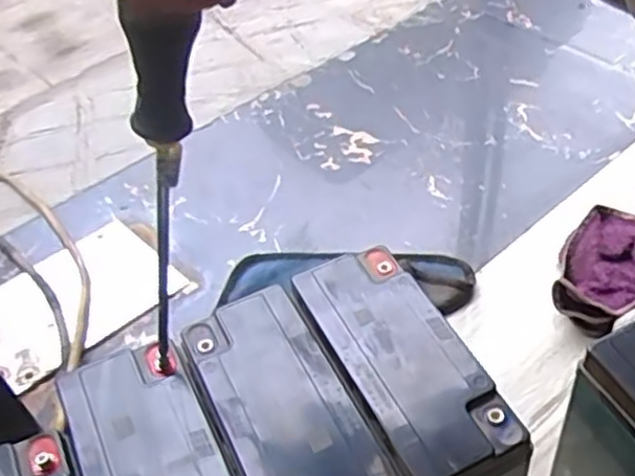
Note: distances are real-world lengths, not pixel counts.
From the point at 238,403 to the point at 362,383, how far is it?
7.2 centimetres

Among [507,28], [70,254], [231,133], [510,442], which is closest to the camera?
[510,442]

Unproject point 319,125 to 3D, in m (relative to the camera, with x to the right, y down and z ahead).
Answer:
(0.004, -0.135, 0.902)

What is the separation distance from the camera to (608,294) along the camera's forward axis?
62.5 centimetres

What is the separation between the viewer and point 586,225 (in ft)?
2.27

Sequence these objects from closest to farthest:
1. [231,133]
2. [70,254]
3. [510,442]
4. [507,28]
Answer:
[510,442] → [70,254] → [231,133] → [507,28]

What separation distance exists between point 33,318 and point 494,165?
0.50m

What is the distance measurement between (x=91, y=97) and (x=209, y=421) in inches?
34.89

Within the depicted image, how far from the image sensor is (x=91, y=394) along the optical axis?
1.426ft

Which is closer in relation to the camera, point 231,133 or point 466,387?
point 466,387

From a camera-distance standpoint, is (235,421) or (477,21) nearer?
(235,421)

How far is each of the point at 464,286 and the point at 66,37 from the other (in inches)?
44.13

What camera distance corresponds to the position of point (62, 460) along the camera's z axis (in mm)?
412

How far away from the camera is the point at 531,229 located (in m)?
0.73

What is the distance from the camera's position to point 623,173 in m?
0.78

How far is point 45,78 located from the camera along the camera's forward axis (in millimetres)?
1379

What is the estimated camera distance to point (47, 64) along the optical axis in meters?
1.42

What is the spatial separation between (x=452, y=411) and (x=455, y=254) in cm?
32.7

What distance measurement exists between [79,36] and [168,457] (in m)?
1.28

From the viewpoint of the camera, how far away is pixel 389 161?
0.84 m

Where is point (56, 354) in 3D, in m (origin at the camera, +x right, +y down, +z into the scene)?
(-0.235, 0.107, 0.684)

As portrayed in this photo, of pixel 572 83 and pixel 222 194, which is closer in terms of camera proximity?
pixel 222 194

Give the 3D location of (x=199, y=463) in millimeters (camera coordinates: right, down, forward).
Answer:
(-63, 122, 394)
